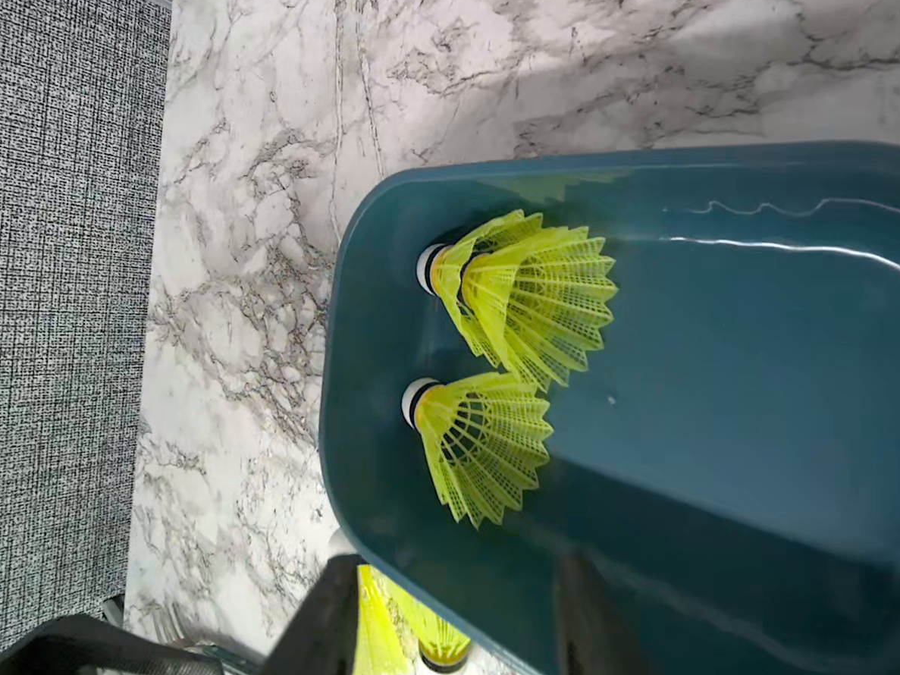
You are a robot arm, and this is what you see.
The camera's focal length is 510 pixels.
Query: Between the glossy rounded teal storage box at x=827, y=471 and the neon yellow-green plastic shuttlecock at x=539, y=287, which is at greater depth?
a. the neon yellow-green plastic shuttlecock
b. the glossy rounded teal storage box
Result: a. the neon yellow-green plastic shuttlecock
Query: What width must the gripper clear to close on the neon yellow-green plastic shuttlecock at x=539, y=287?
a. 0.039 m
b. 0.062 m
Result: b. 0.062 m
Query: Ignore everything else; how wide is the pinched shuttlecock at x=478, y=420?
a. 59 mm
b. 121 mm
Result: a. 59 mm
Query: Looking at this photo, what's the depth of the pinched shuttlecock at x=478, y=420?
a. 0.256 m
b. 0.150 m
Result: a. 0.256 m
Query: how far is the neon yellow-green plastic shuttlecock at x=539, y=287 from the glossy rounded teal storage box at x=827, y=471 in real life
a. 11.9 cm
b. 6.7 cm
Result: a. 11.9 cm
